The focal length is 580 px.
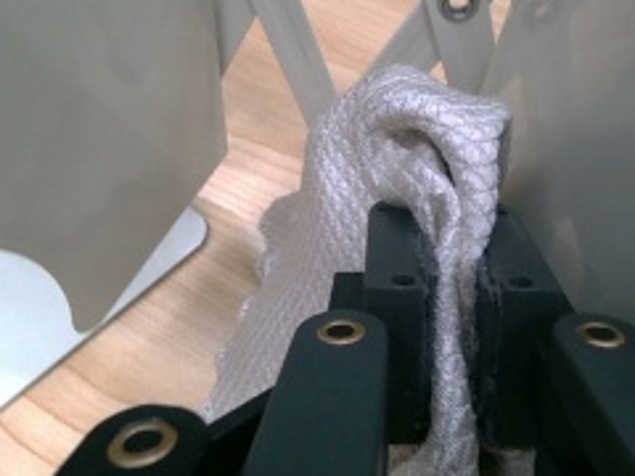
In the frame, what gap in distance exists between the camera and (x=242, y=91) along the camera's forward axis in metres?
0.24

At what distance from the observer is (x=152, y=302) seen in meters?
0.19

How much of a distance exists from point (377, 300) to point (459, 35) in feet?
0.27

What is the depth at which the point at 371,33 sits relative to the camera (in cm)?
27.6

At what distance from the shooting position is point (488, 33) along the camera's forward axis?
0.13m

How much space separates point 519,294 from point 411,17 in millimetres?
88

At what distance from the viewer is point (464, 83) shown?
14.3 centimetres

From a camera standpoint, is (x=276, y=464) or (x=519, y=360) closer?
(x=276, y=464)

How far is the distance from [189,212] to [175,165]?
4.1 cm

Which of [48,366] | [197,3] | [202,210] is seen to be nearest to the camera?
[197,3]

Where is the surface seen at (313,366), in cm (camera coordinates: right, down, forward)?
(0.0, 1.5, 6.6)

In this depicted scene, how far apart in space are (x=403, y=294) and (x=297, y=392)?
0.02 metres

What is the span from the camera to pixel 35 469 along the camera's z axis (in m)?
0.16

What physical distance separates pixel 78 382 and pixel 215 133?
0.08m

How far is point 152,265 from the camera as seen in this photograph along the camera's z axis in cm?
19.7

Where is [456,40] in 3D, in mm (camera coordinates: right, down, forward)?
(33, -47, 133)

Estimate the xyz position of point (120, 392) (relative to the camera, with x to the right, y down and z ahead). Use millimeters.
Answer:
(-55, 44, 174)

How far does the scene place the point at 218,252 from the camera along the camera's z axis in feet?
0.66

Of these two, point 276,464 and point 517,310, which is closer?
point 276,464

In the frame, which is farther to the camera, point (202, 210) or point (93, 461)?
point (202, 210)

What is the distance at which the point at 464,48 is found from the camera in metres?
0.14

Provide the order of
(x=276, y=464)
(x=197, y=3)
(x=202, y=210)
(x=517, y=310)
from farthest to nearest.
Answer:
(x=202, y=210) → (x=197, y=3) → (x=517, y=310) → (x=276, y=464)
